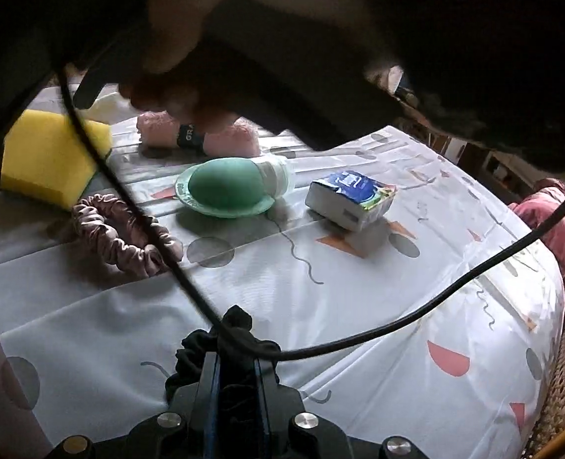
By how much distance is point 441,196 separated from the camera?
0.393 m

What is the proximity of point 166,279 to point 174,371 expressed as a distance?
5.5 cm

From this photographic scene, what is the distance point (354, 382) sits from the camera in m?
0.132

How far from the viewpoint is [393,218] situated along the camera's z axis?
28.9 cm

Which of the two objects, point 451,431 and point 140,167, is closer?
point 451,431

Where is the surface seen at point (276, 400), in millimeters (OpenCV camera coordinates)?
(-1, 50, 79)

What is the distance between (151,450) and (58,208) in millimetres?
194

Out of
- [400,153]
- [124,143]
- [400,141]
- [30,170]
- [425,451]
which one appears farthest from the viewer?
[400,141]

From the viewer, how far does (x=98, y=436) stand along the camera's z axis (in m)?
0.079

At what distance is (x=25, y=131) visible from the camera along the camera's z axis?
16.2cm

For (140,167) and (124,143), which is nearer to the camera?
(140,167)

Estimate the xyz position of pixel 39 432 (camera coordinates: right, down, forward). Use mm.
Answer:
(-91, 75, 68)

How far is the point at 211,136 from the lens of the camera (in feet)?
0.904

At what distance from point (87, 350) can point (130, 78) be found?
11.7cm

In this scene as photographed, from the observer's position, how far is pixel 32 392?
8.0cm

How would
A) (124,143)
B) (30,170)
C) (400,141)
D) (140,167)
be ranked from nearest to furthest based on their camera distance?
(30,170)
(140,167)
(124,143)
(400,141)

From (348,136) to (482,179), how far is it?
9.430 ft

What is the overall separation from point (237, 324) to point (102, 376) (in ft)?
0.208

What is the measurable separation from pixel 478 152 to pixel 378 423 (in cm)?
278.1

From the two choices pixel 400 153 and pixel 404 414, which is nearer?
pixel 404 414

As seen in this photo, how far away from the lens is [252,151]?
0.292 metres

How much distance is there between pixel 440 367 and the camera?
0.502 feet

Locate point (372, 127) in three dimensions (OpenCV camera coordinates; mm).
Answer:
(33, -37, 103)
